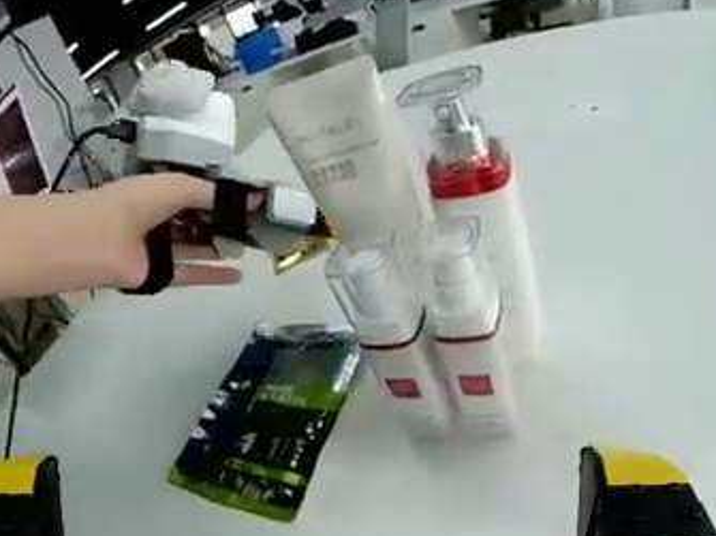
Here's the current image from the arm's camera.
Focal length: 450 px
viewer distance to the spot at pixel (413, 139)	194 millimetres
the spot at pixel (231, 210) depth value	276 millimetres
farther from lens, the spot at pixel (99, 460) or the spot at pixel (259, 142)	the spot at pixel (259, 142)
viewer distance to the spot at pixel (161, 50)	4369 millimetres
